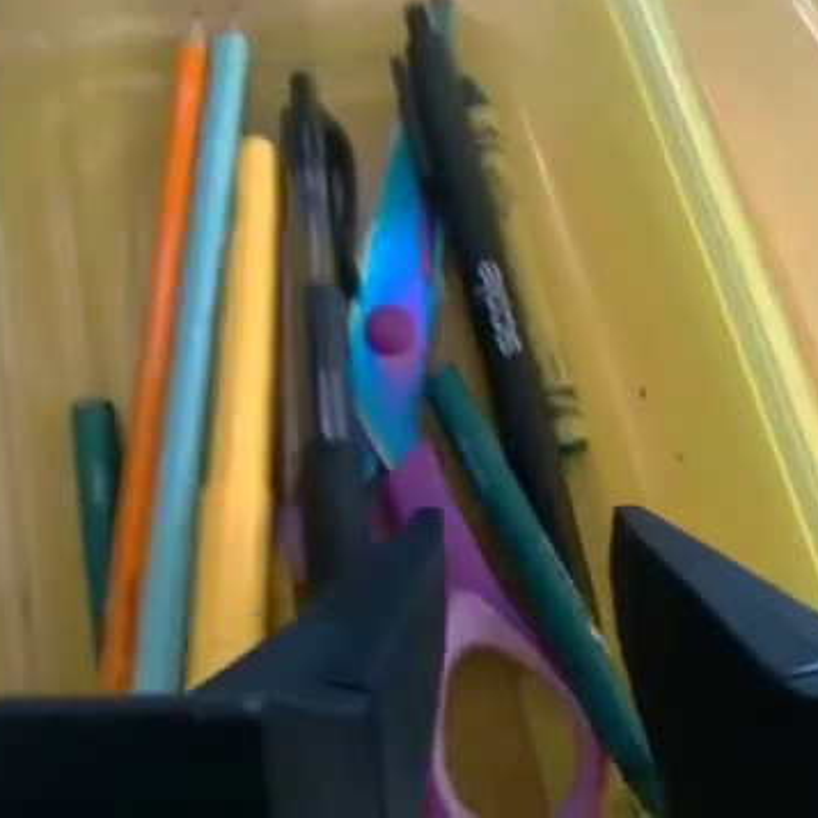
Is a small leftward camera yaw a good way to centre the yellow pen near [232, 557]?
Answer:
Yes.
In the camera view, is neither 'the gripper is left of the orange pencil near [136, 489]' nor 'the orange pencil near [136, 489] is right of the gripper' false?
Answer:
No.
